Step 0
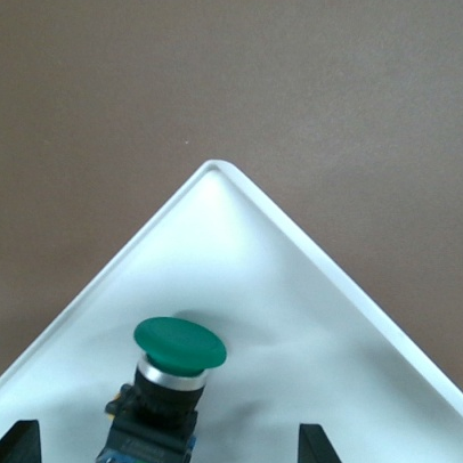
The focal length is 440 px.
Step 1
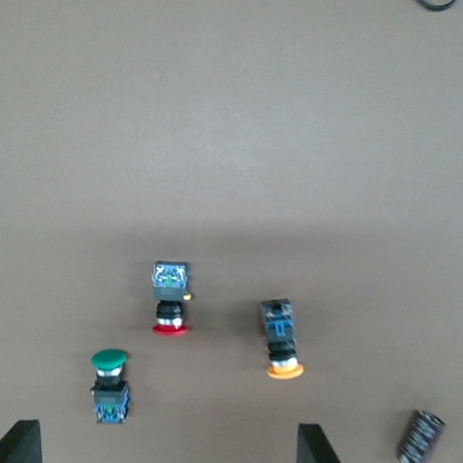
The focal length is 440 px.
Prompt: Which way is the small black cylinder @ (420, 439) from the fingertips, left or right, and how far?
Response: right 25.6 centimetres

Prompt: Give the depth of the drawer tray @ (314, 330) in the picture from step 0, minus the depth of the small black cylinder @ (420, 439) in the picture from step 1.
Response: -26.7 centimetres

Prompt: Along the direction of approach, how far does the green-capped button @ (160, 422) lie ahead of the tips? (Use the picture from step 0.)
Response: 3.1 centimetres

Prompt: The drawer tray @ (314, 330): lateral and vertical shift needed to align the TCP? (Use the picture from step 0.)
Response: right 6.7 centimetres, up 2.5 centimetres

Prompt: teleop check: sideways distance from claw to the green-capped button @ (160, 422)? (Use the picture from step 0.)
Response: left 0.8 centimetres

